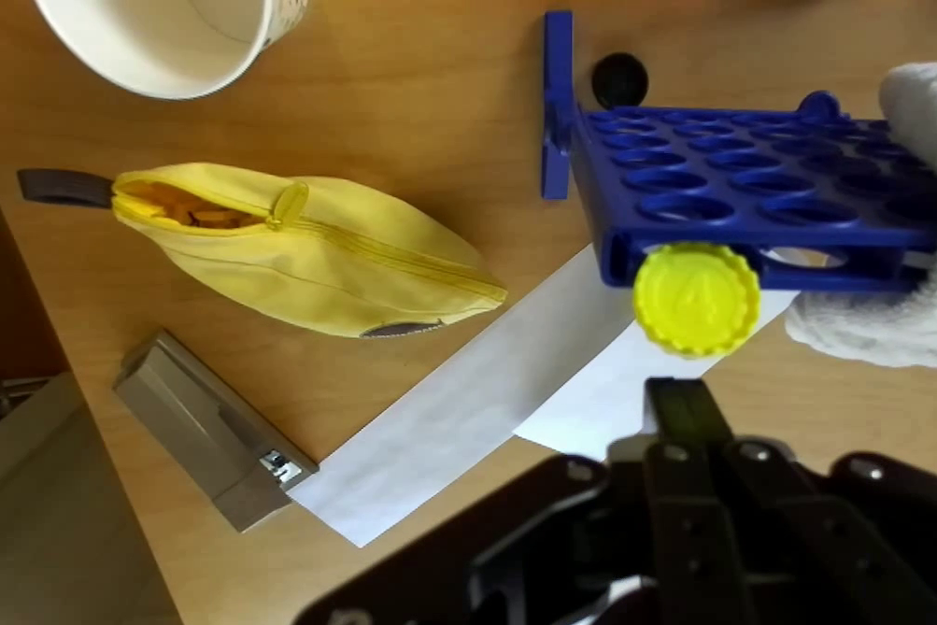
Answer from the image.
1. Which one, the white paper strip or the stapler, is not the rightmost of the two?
the stapler
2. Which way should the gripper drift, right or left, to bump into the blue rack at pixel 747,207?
right
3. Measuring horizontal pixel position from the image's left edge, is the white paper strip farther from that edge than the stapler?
yes
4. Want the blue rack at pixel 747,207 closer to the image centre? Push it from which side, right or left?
right
